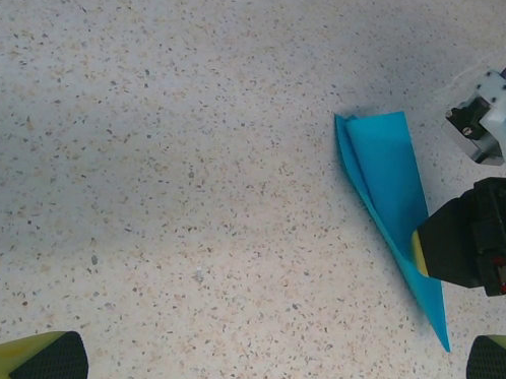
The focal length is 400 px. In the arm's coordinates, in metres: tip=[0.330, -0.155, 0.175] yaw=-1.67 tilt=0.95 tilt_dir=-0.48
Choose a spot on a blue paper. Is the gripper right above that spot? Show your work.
Blue paper: pixel (375, 143)
Spot straight below the gripper: (148, 359)
Gap right in the image ~ 0.170 m
Gap up in the image ~ 0.180 m
Image right, in the arm's axes = (cos(yaw), sin(yaw)) = (cos(-1.67), sin(-1.67)) = (-0.099, -0.995)
Image up, in the arm's axes = (-sin(yaw), cos(yaw)) = (0.995, -0.099)
Move = gap right * image right + gap up * image up = 0.170 * (-0.099, -0.995) + 0.180 * (0.995, -0.099) = (0.162, -0.187) m
New position = tip + move = (0.330, -0.155) + (0.162, -0.187) = (0.492, -0.342) m
Length of the move = sqrt(0.162**2 + (-0.187)**2) = 0.247 m
Lined up (within 0.02 m)? 0.247 >= 0.02, so no
